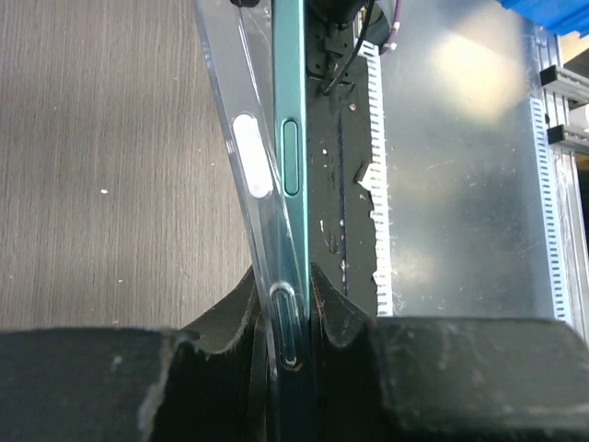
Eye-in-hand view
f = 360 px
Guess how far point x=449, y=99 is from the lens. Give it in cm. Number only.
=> 53.9
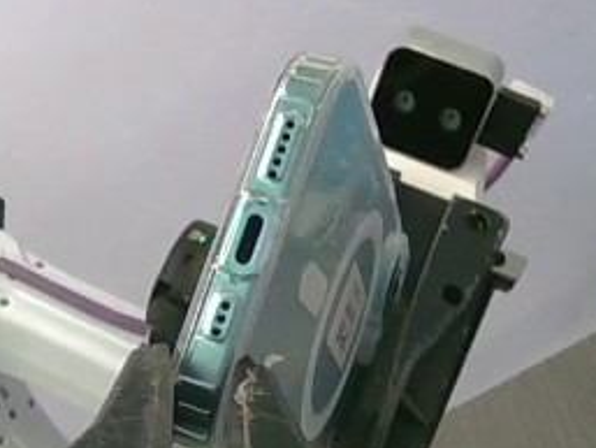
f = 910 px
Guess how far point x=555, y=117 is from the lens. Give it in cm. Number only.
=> 82.8
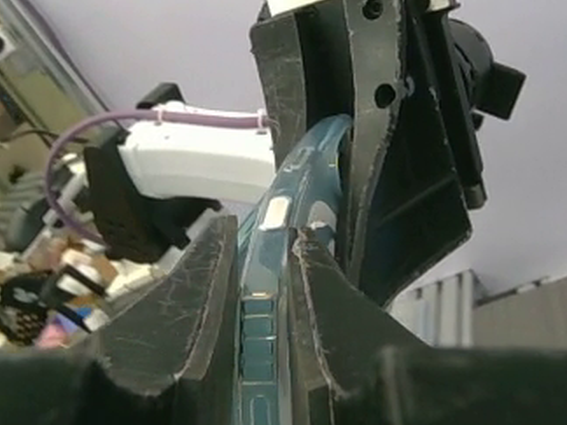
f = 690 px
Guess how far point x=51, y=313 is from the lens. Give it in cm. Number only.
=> 335.0
